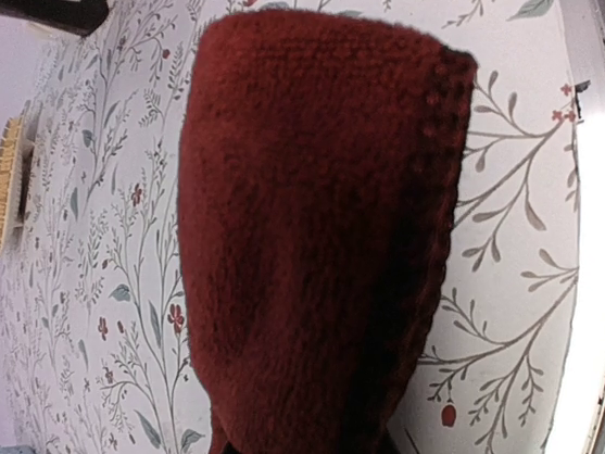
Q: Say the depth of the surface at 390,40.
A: 46 mm.
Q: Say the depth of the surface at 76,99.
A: 325 mm.
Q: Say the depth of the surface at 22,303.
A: 383 mm.
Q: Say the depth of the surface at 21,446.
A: 371 mm.
